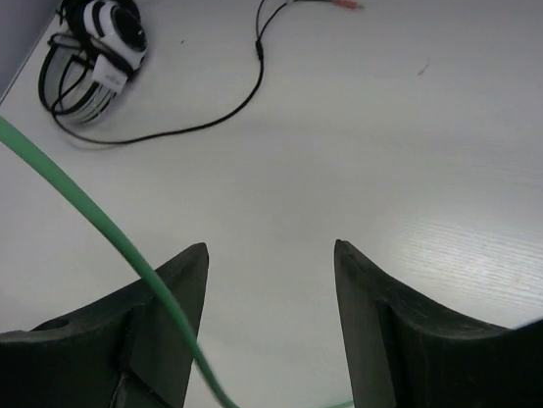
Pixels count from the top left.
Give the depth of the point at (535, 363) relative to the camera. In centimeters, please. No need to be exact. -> ~4 centimeters
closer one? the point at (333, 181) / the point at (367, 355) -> the point at (367, 355)
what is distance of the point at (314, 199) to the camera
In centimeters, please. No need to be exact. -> ~42 centimeters
